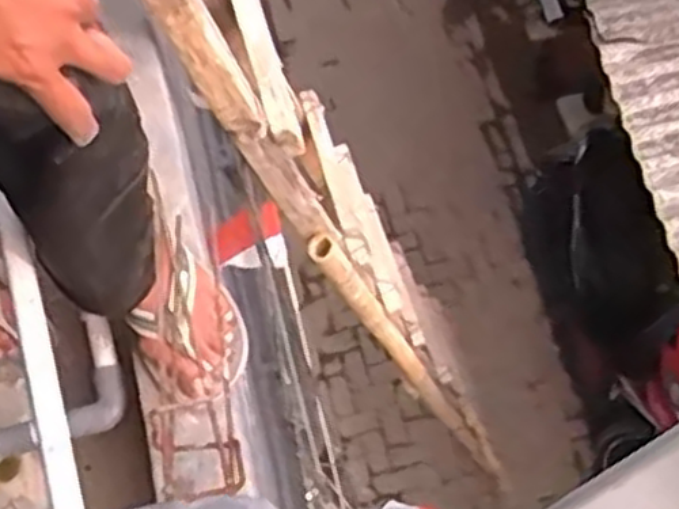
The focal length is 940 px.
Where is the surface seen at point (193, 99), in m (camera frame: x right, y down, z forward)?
(-0.288, -0.305, 1.865)

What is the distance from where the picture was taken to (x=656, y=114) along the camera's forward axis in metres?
2.060

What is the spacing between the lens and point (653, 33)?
210.7cm

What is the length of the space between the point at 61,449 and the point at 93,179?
246mm

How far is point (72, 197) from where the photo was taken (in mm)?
712

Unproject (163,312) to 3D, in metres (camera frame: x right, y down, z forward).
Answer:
(-0.182, 0.061, 0.974)

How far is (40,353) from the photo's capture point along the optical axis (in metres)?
0.837

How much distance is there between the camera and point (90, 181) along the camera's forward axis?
706 millimetres

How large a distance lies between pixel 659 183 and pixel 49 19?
1.682 m

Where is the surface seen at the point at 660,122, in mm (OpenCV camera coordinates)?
(699, -286, 2047)

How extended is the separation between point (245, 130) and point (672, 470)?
0.724 m

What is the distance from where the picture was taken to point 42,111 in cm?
57.1

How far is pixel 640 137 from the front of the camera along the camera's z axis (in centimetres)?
202.3

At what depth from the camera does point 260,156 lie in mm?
1422

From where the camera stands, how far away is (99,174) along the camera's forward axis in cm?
70.9
